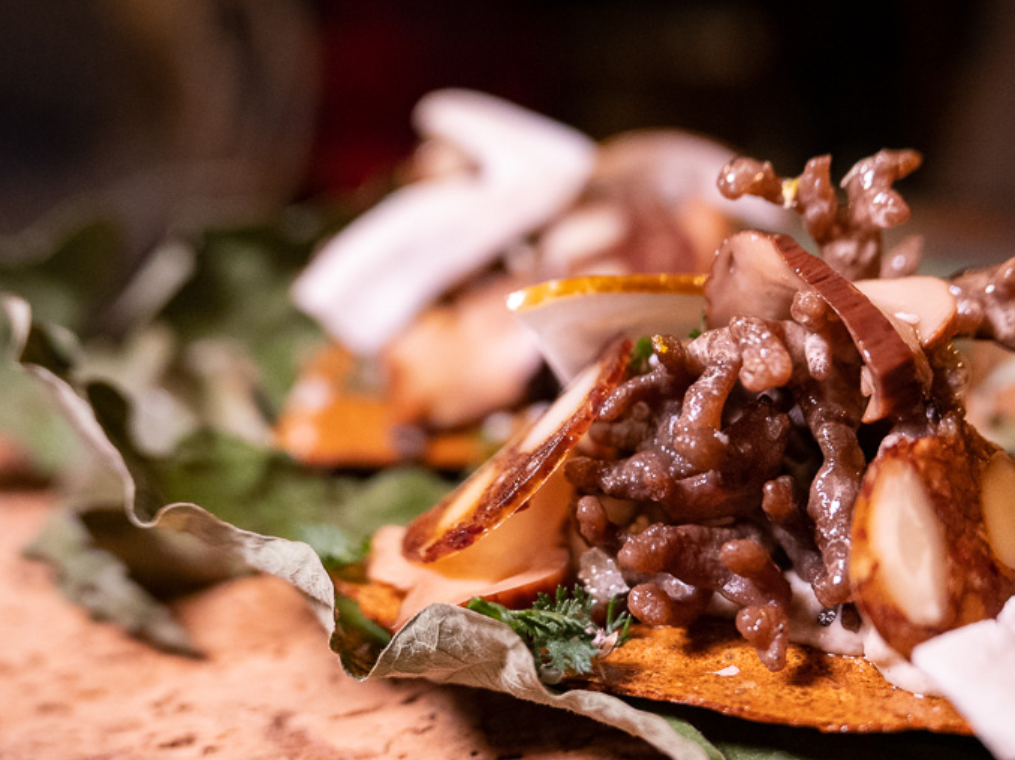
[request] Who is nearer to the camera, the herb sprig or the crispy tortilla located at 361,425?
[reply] The herb sprig.
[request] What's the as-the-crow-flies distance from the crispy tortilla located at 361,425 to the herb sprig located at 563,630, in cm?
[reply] Approx. 9.1 cm.
